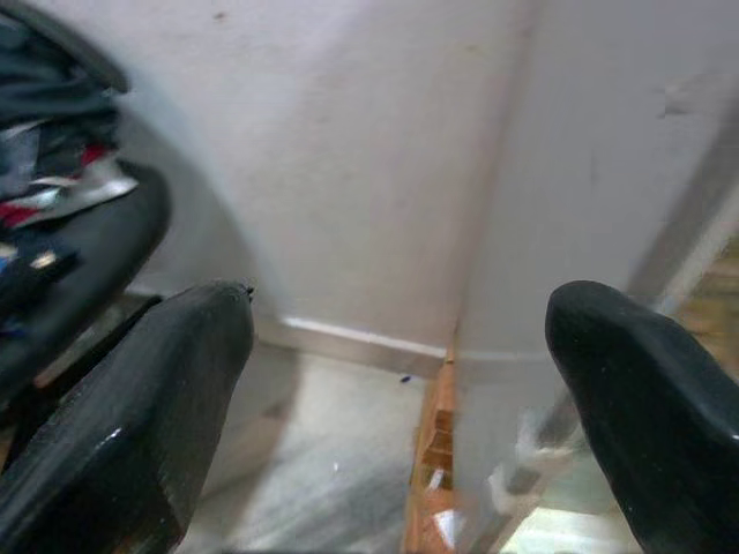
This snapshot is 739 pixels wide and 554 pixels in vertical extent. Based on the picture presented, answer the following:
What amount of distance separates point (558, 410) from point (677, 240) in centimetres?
15.1

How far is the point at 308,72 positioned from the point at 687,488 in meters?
0.647

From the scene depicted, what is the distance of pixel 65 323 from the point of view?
1.606 ft

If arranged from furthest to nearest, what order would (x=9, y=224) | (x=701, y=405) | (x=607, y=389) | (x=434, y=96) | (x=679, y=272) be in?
(x=434, y=96)
(x=9, y=224)
(x=679, y=272)
(x=607, y=389)
(x=701, y=405)

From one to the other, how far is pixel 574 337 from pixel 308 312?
0.853 metres

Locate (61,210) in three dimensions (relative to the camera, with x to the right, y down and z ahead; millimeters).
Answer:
(-362, -77, 539)

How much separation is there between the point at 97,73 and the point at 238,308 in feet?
2.081

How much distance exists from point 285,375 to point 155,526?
3.010 ft

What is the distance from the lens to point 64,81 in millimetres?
549

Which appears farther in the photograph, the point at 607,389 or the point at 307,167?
the point at 307,167

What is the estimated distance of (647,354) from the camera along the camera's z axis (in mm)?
70

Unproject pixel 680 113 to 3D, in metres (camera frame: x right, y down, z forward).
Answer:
(0.144, -0.077, 0.220)

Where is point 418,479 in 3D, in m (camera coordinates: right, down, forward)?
(0.073, 0.339, 0.783)

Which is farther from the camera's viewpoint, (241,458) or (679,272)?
(241,458)

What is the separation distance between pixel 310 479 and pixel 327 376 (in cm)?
20.7

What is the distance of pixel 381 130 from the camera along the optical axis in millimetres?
656

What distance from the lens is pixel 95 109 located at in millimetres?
563

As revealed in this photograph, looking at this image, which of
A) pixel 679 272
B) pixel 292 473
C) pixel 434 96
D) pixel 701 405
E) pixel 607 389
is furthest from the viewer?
pixel 292 473

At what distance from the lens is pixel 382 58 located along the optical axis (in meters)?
0.590

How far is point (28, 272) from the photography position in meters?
0.461

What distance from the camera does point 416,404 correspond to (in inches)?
36.76

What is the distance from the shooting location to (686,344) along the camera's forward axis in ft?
0.227
